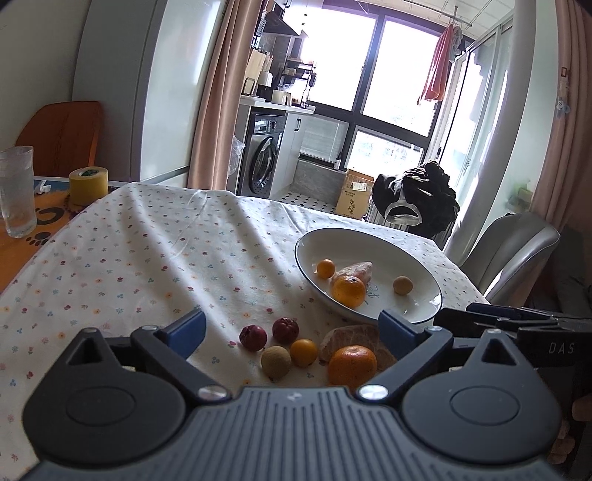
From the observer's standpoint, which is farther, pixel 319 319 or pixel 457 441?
pixel 319 319

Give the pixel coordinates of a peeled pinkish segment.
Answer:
[357, 269]

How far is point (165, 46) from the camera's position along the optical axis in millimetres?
684

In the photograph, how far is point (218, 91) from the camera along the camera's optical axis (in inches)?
41.25

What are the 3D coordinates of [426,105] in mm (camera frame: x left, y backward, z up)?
(-1293, -2187, 1369)

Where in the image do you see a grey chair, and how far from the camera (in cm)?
(511, 251), 91.3 cm

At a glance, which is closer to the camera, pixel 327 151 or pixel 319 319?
pixel 319 319

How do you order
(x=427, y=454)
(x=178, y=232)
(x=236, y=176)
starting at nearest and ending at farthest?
1. (x=427, y=454)
2. (x=178, y=232)
3. (x=236, y=176)

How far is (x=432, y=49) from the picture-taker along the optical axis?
1.939 m

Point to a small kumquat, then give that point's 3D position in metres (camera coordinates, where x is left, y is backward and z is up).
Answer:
(326, 268), at (-0.043, -0.349, -0.027)

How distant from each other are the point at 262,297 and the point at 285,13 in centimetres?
209.4

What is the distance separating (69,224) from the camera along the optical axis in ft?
0.985

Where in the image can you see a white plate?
(383,260)

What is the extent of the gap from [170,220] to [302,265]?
0.225 m

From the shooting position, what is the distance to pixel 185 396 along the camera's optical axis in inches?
2.30

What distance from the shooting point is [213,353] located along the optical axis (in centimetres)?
22.0

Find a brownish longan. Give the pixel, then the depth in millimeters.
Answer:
[402,286], 355 millimeters

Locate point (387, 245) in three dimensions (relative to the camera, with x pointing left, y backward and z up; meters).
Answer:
(-0.151, -0.420, 0.002)

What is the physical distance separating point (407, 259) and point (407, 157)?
257.3 cm

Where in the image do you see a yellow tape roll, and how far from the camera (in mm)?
(88, 185), 372 mm

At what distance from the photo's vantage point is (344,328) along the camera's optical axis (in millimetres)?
264

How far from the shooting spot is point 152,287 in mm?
268

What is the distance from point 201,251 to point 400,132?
269.3 cm
